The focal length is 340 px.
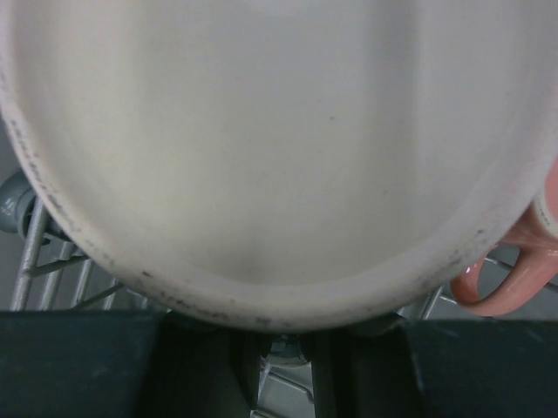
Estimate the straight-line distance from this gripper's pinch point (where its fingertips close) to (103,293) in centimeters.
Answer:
13.1

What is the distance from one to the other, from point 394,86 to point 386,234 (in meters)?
0.033

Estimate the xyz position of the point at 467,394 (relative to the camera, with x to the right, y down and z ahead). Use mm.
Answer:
(16, 16, 29)

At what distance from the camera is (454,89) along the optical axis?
71 millimetres

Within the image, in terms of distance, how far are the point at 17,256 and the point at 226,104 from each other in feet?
0.768

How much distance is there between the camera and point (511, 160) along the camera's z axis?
6.4 centimetres

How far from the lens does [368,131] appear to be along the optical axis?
74 mm

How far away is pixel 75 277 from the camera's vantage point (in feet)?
0.732

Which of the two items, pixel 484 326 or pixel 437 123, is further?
pixel 437 123

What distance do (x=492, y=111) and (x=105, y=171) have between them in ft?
0.260

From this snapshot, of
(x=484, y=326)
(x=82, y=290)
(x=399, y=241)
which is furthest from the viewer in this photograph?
(x=82, y=290)

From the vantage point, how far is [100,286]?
0.215 m

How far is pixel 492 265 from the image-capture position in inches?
7.31

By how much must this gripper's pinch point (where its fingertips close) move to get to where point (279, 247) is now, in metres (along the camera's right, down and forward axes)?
(-0.002, -0.011, -0.080)

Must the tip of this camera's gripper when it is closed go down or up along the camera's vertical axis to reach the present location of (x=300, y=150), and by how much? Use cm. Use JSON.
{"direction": "up", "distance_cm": 3.2}

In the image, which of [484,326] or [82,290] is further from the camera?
[82,290]

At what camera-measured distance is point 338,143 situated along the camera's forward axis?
0.243ft

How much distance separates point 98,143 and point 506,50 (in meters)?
0.086

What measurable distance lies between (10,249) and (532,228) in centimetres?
29.1

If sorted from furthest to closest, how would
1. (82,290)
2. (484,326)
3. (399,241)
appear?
(82,290), (399,241), (484,326)

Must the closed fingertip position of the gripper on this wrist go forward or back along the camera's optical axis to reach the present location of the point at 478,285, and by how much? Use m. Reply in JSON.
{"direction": "forward", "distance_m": 0.039}

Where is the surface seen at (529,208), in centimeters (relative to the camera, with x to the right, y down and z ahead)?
(6.9, 0.0, 9.5)

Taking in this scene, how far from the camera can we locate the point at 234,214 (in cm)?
7.2

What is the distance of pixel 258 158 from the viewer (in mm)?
74

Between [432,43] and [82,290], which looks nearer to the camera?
[432,43]

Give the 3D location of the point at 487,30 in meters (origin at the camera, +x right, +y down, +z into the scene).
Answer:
(0.042, -0.037, 0.070)
